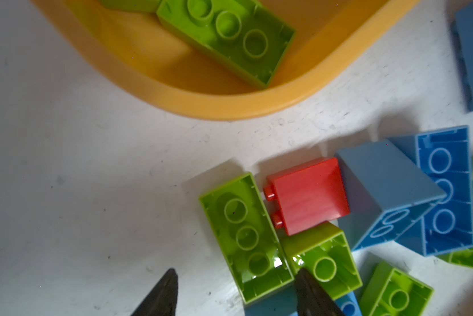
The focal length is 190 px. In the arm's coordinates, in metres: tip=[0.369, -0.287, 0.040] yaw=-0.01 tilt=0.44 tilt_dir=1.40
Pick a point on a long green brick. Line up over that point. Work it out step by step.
Long green brick: pixel (245, 235)
Where the gripper would land: (232, 264)
Offset right in the image: about 0.007 m
Offset up in the image: about 0.014 m
Image right, in the arm's axes = (cos(yaw), sin(yaw)) = (cos(-0.01), sin(-0.01)) = (1.000, -0.010)
Image up, in the arm's axes = (-sin(yaw), cos(yaw)) = (0.010, 1.000)
Move = offset right * image right + offset up * image up = 0.007 * (1.000, -0.010) + 0.014 * (0.010, 1.000) = (0.007, 0.014) m
New position = tip + move = (0.369, -0.287) + (0.007, 0.014) = (0.376, -0.273) m
Distance to move = sqrt(0.007^2 + 0.014^2) = 0.016 m
Lined up before the move (within 0.02 m)? 0.016 < 0.02, so yes
